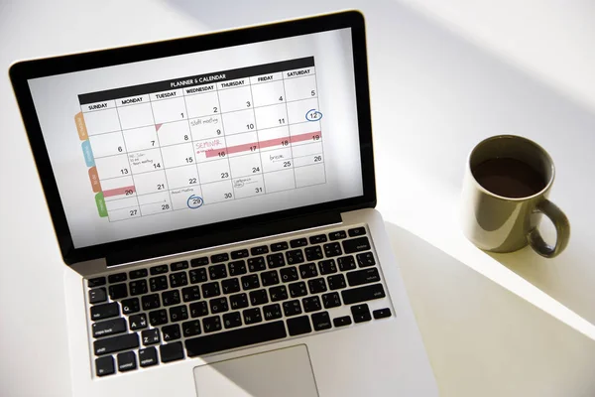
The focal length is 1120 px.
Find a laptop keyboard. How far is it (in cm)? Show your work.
Location: (235, 301)
Edges: (92, 328), (378, 271)
Apparent size = √((378 − 92)² + (328 − 271)²) = 292 px
Physical size ≈ 27.3 cm
Distance = focal length × physical size / apparent size = 1120 × 27.3 / 292 = 104.7 cm
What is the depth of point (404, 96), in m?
1.244
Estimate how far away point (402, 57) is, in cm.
127.7
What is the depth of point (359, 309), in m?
1.035
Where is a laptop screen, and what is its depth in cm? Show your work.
Location: (203, 135)
Edges: (52, 162), (355, 111)
Apparent size = √((355 − 52)² + (162 − 111)²) = 307 px
Physical size ≈ 28.7 cm
Distance = focal length × physical size / apparent size = 1120 × 28.7 / 307 = 104.7 cm
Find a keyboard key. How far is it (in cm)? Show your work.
Location: (235, 338)
Edges: (186, 348), (285, 329)
Apparent size = √((285 − 186)² + (348 − 329)²) = 101 px
Physical size ≈ 9.2 cm
Distance = focal length × physical size / apparent size = 1120 × 9.2 / 101 = 102.0 cm
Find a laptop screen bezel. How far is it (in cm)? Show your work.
Location: (176, 50)
Edges: (33, 148), (366, 91)
Apparent size = √((366 − 33)² + (148 − 91)²) = 338 px
Physical size ≈ 30.3 cm
Distance = focal length × physical size / apparent size = 1120 × 30.3 / 338 = 100.4 cm
